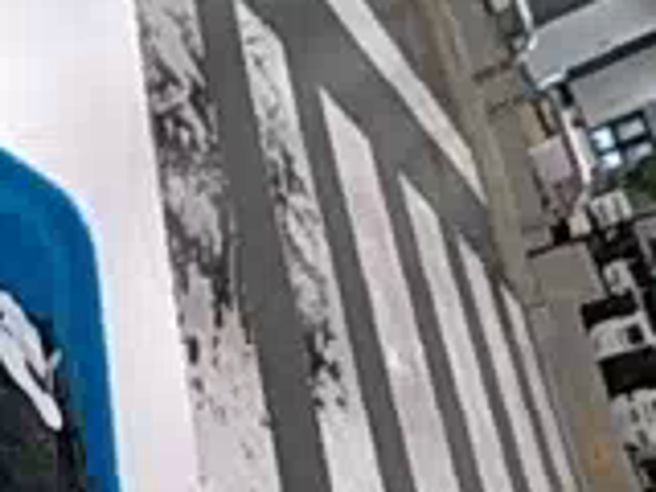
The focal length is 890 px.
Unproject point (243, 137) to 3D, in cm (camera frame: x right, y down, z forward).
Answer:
(-28.6, -35.3, 294.8)

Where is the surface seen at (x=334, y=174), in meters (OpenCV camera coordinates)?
(0.008, -0.286, 3.703)

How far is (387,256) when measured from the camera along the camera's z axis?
3968mm

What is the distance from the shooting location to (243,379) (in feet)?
7.501

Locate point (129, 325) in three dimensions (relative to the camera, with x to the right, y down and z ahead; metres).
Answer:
(-0.106, 0.042, 0.461)

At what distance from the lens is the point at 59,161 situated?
1.517 ft

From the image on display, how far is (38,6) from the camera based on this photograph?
1.661ft

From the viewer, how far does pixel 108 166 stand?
50.7cm

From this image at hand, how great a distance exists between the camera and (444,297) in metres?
4.622

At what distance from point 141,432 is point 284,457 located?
1.955 meters

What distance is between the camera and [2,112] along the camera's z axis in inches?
16.98

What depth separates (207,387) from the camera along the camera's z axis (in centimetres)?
208.4

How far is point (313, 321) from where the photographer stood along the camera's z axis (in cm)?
289.2
